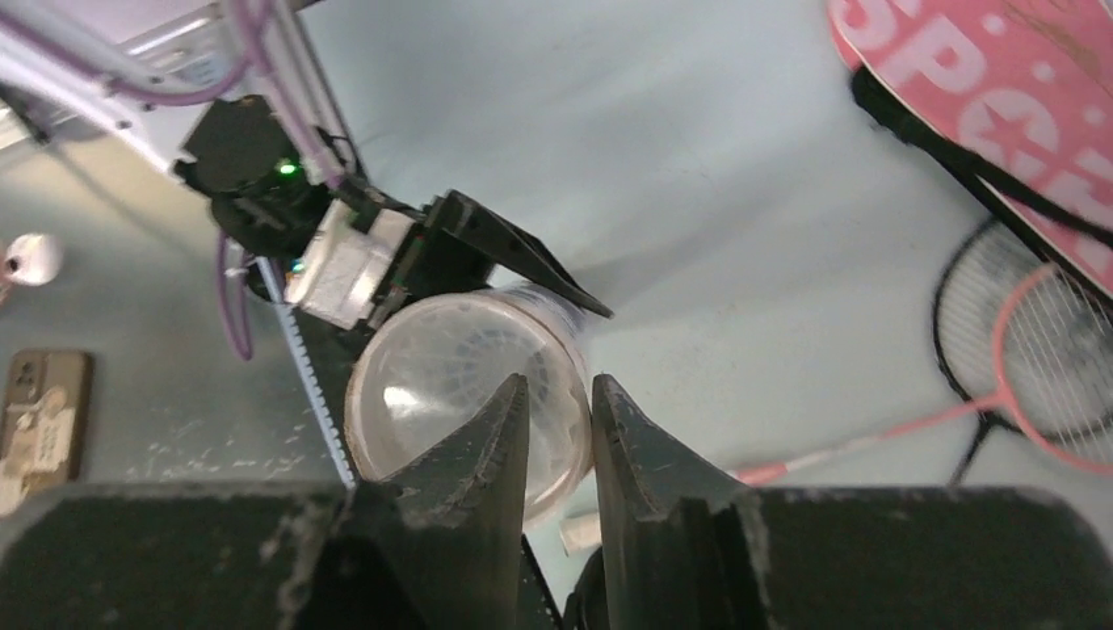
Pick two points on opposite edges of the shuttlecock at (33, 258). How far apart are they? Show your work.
Physical size ≈ 5.1 cm
Edge pixels: (33, 234), (33, 285)
Apparent size = 285 - 234 = 51 px
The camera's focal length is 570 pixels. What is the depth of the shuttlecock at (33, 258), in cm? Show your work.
Distance from the camera = focal length · physical size / apparent size = 570 · 5.1 / 51 = 57.0 cm
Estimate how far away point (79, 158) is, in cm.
60.4
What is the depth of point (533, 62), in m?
0.599
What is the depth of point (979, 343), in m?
0.522
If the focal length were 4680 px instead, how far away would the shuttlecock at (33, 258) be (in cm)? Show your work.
Distance from the camera = focal length · physical size / apparent size = 4680 · 5.1 / 51 = 468.0 cm
